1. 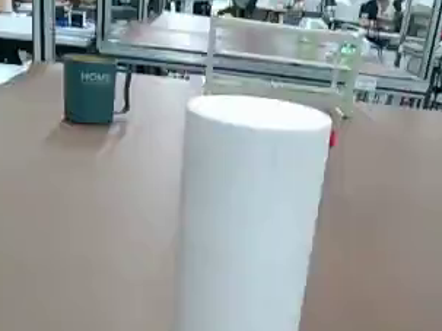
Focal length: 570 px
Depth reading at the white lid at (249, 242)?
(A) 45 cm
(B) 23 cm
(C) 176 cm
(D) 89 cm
B
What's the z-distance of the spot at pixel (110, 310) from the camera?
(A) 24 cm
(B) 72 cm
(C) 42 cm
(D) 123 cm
C
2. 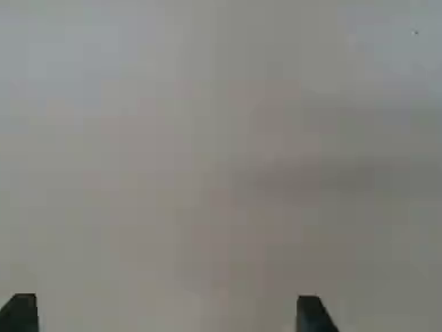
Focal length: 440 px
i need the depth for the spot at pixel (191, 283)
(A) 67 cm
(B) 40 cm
A
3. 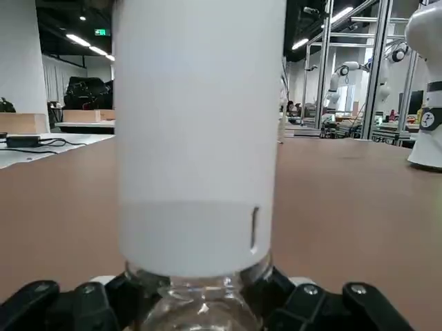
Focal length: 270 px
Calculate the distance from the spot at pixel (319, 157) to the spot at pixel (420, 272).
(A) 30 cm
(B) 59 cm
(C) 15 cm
B
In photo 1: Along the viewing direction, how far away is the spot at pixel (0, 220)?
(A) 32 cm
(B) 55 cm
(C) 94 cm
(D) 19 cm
B
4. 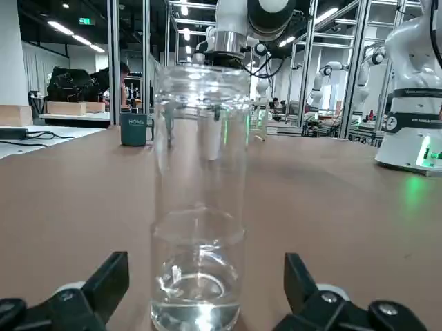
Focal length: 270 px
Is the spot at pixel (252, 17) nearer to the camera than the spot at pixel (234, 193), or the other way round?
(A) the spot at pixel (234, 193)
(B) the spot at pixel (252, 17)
A
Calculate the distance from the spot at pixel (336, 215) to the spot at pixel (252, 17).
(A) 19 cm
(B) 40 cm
B
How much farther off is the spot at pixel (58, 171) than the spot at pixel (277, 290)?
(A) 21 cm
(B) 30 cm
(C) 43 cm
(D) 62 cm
B
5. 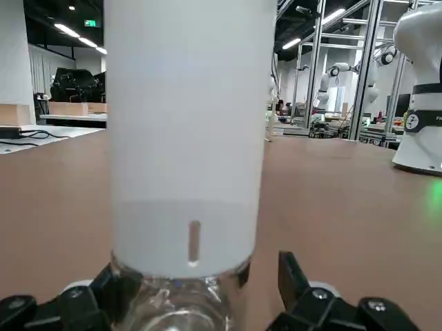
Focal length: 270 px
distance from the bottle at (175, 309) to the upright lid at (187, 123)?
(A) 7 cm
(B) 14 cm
A
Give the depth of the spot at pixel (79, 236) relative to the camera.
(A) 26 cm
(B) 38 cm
A
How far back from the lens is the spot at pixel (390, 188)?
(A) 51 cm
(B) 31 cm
A
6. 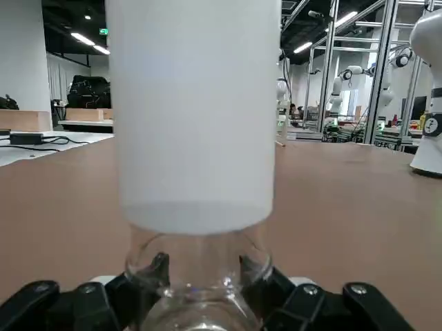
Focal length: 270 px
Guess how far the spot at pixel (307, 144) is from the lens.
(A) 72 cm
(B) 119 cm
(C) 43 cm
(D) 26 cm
B
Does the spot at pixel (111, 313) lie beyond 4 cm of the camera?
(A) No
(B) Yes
B
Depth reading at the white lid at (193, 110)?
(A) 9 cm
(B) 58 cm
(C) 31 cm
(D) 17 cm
A
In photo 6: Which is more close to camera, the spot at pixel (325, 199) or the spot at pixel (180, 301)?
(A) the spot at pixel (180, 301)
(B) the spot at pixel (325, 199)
A
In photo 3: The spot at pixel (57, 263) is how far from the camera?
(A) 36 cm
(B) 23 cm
B
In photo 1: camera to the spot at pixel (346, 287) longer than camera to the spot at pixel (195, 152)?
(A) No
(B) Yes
B
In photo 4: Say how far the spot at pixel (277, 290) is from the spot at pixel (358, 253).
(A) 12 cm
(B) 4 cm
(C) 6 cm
A
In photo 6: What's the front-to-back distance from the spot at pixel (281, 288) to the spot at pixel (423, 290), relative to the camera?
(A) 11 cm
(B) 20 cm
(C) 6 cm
A
